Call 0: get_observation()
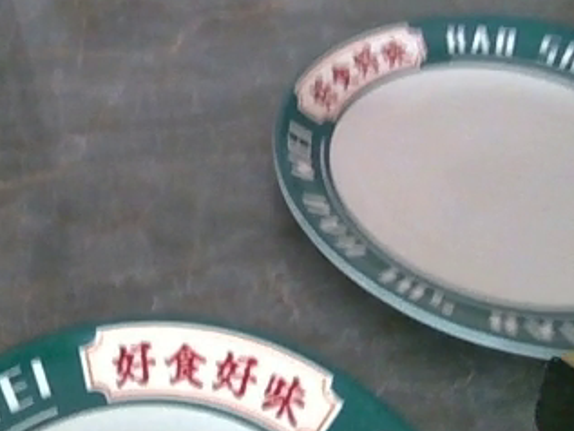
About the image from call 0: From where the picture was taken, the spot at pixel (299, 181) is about twenty-seven centimetres away.
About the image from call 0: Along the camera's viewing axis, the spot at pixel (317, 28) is thirty-seven centimetres out.
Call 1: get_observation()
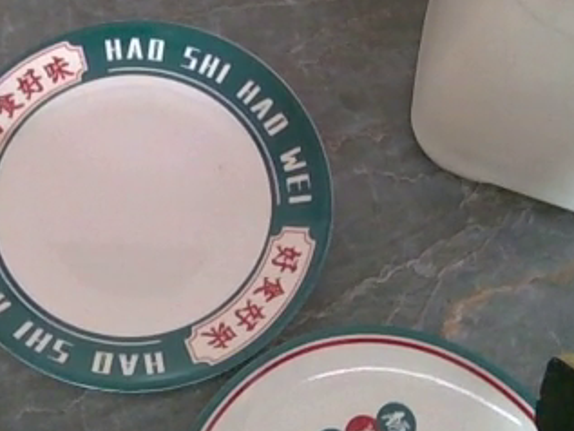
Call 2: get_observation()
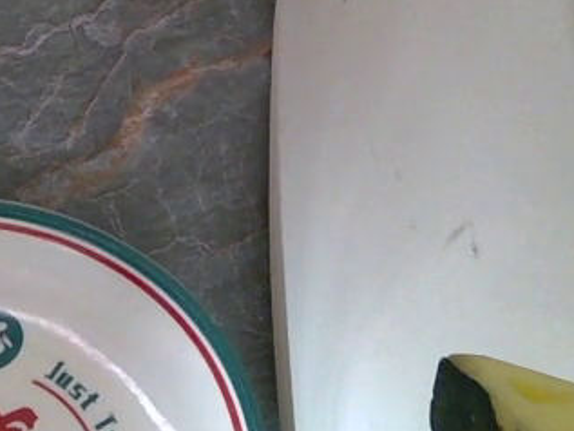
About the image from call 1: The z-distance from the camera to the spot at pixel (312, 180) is thirty-four centimetres.
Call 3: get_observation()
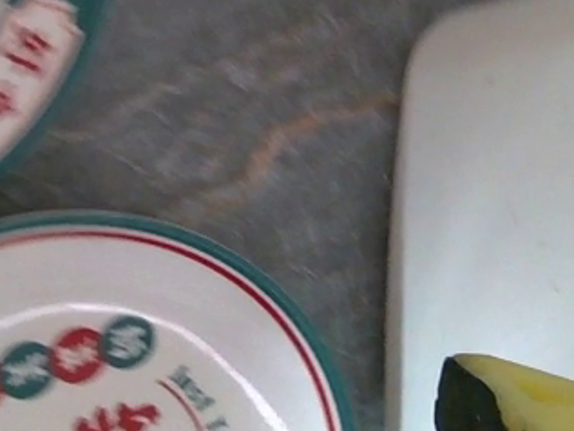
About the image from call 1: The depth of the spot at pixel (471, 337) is thirty-five centimetres.
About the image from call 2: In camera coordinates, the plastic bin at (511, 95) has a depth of thirteen centimetres.
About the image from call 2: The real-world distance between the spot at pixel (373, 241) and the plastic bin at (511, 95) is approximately five centimetres.
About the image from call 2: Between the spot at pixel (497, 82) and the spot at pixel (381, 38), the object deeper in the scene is the spot at pixel (381, 38).
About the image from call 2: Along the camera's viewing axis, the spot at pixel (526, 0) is thirteen centimetres out.
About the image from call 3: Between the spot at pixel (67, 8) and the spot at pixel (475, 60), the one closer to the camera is the spot at pixel (67, 8).
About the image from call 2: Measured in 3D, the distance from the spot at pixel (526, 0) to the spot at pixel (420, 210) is five centimetres.
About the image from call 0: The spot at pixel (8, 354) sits twenty-one centimetres from the camera.
